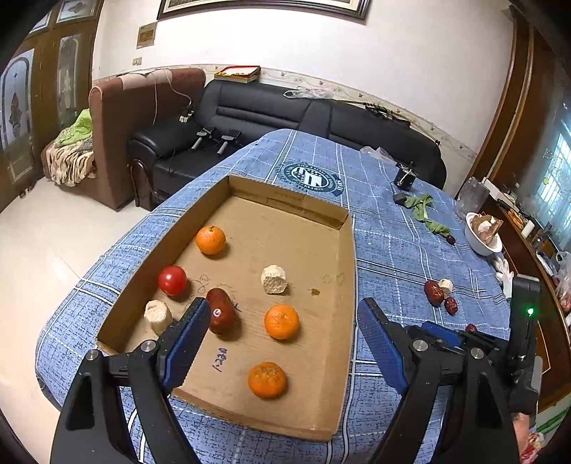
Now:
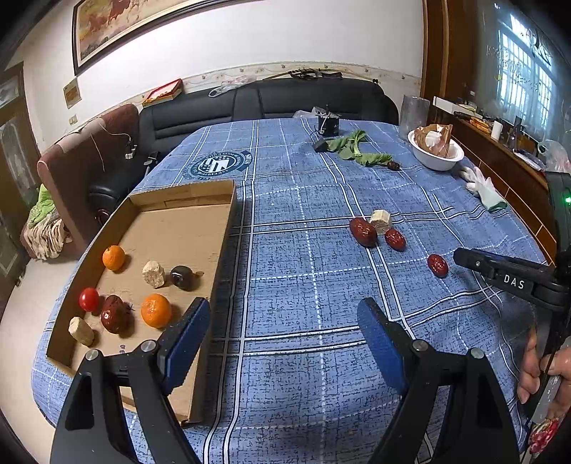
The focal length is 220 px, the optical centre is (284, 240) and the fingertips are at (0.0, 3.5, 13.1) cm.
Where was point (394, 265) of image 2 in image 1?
[447, 324]
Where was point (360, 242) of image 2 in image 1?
[431, 301]
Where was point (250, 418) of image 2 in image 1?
[358, 427]
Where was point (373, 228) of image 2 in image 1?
[442, 293]
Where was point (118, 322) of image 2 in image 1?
[228, 323]
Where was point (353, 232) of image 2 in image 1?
[427, 291]
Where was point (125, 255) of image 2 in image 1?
[225, 242]
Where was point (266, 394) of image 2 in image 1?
[368, 408]
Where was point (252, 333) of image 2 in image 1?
[361, 356]
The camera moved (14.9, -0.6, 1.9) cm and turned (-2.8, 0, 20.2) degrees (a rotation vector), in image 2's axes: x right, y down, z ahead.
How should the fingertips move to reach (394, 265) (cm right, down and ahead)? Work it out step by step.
In image 1: (447, 324)
Lens distortion: too large to triangulate
Estimated depth ≈ 23.7 cm
Right of the camera ≈ 13.0 cm
Down from the camera ≈ 2.9 cm
Offset = (right, down, depth) - fingertips = (13.0, 2.9, 23.7) - (0.0, 3.5, 13.1) = (13.0, -0.6, 10.6) cm
Is that point where the fingertips would close? no
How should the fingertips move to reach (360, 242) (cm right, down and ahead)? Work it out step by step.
In image 1: (431, 301)
Lens distortion: too large to triangulate
Estimated depth ≈ 25.5 cm
Right of the camera ≈ 9.3 cm
Down from the camera ≈ 0.3 cm
Offset = (right, down, depth) - fingertips = (9.3, 0.3, 25.5) - (0.0, 3.5, 13.1) = (9.3, -3.2, 12.4) cm
Is that point where the fingertips would close? no
